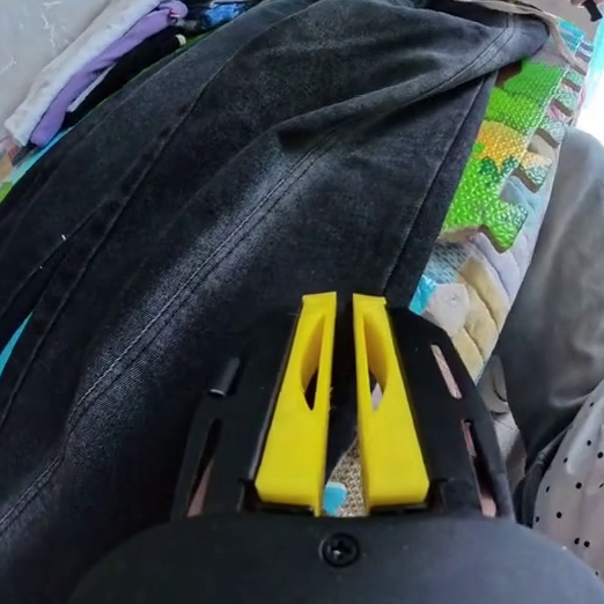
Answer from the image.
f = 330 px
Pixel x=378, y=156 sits 9.7 in from the camera.
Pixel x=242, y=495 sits 2.4 in from the camera.
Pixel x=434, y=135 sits 9.6 in from the camera.
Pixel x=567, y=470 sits 9.2 in from the camera.
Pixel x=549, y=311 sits 14.9 in from the camera.
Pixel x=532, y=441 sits 15.0 in from the camera.
